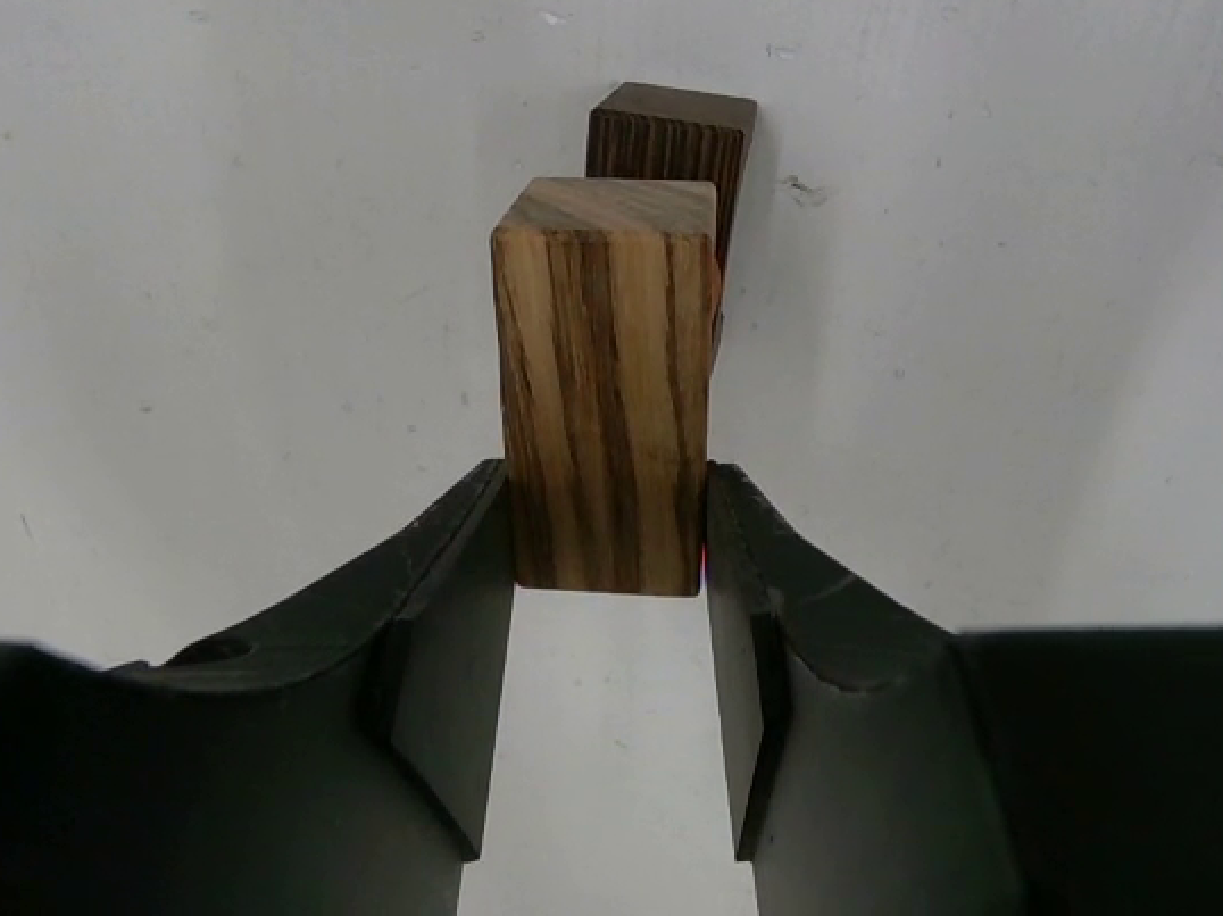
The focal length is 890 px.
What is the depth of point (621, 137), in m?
0.167
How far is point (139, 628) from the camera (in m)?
0.311
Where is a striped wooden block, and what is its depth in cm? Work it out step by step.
Pixel: (603, 360)
Edge pixels: (501, 386), (708, 386)
Size in the image = 708 - 501 = 207 px
True size: about 3.0 cm
Depth = focal length * true size / size in the image = 890 * 3.0 / 207 = 12.9 cm
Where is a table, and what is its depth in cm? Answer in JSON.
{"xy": [1096, 167], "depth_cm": 18.1}
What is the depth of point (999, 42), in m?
0.173
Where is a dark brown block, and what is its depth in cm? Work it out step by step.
Pixel: (676, 144)
Edge pixels: (588, 155), (740, 186)
Size in the image = sqrt((740 - 588)^2 + (186 - 155)^2) = 155 px
True size: about 2.9 cm
Depth = focal length * true size / size in the image = 890 * 2.9 / 155 = 16.7 cm
